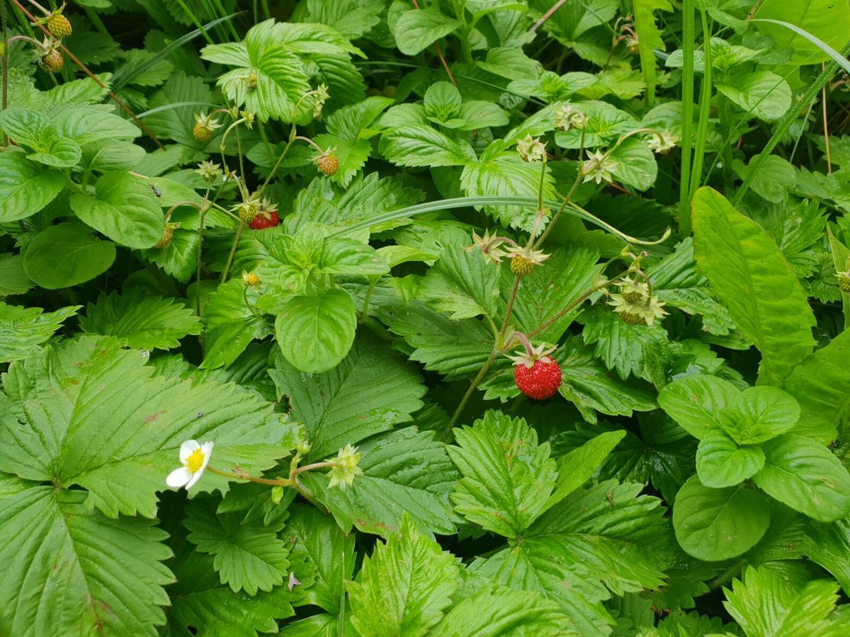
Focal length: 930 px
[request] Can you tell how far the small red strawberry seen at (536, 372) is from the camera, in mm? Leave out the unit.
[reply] 229
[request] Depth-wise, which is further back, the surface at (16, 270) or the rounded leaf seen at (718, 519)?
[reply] surface at (16, 270)
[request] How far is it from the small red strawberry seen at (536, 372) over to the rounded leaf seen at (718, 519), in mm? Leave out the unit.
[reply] 55
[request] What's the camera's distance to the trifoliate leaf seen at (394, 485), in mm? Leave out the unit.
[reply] 233
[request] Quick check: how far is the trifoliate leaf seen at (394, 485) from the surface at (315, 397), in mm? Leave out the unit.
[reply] 32
